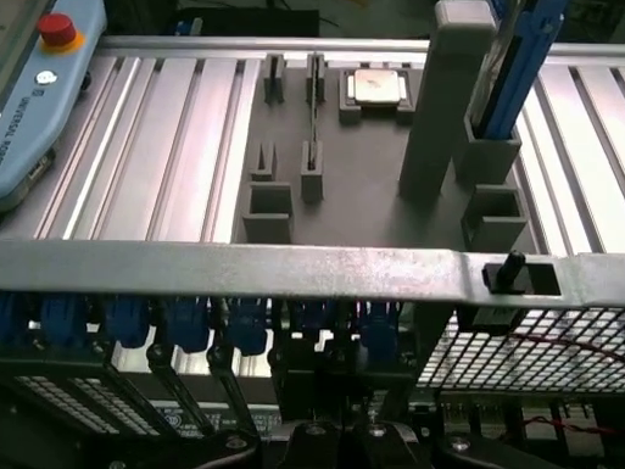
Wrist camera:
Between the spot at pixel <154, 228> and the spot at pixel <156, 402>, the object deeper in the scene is the spot at pixel <154, 228>.
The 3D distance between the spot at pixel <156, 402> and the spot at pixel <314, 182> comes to 20cm.
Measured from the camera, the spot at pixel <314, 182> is 35cm away.
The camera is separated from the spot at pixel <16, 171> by 35cm.
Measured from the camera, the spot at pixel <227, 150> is 40cm away.
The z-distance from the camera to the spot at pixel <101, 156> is 39cm.
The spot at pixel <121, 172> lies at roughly 39cm from the camera.
